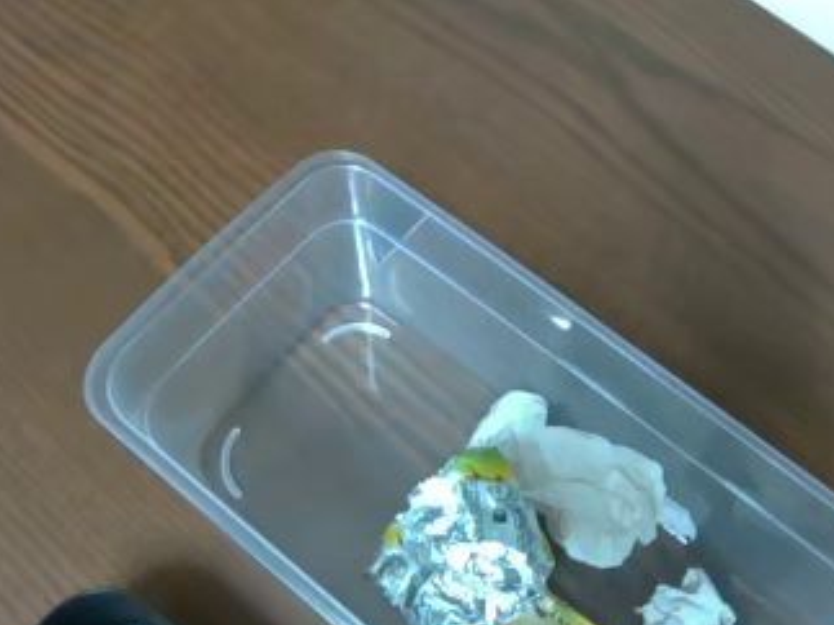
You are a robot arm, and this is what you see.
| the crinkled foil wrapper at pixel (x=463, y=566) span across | 7 cm. |
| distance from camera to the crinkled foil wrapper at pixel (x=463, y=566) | 31 cm. |
